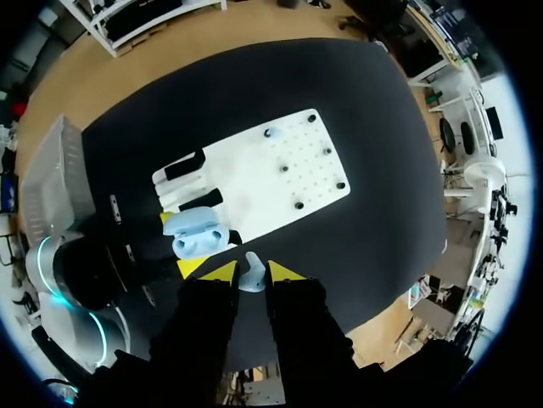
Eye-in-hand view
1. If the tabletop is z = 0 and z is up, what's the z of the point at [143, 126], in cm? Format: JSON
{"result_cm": 0}
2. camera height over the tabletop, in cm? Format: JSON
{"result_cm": 27}
